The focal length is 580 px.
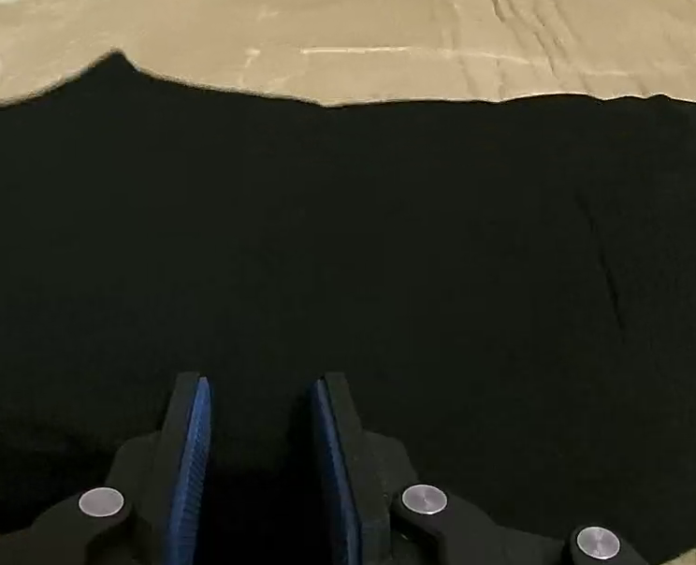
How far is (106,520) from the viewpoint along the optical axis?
0.07 m

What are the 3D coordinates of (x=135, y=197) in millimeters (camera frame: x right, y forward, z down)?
(-72, 185, -29)

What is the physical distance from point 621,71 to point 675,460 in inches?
9.60

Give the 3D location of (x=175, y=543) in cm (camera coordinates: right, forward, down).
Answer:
(-2.3, 7.2, 3.7)

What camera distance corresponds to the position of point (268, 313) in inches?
5.95

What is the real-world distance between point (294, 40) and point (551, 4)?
19.3 cm

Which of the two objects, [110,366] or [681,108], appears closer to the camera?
[110,366]

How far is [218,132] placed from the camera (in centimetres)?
21.2

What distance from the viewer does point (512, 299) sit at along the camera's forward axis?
5.85 inches

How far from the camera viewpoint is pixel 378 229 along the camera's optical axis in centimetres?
16.9

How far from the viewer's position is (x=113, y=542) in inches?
2.74

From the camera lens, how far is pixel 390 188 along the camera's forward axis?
0.18 m

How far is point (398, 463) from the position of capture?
3.64 inches

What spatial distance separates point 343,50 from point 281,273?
19.0 cm

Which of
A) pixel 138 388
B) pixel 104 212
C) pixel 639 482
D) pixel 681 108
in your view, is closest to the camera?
pixel 639 482

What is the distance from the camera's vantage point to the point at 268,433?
5.13 inches

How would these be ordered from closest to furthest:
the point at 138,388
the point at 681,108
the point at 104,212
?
the point at 138,388
the point at 104,212
the point at 681,108

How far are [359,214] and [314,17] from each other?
227mm

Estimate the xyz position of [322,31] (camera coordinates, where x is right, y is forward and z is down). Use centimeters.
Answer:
(-1.2, 32.6, -15.1)

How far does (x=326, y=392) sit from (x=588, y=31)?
32.2cm

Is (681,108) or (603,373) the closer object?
(603,373)

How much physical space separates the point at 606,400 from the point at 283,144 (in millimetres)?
140

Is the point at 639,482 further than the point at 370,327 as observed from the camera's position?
No
